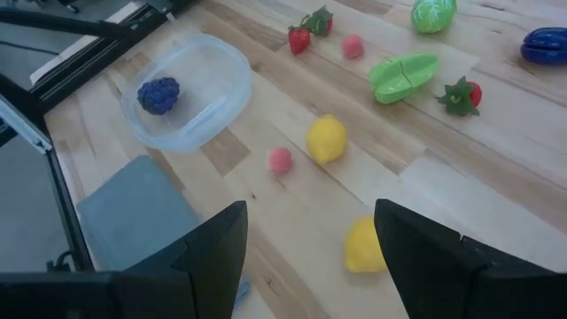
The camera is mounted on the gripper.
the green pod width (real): 4.2 centimetres.
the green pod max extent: 7.4 centimetres.
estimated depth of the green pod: 30.5 centimetres.
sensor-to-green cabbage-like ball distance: 33.5 centimetres.
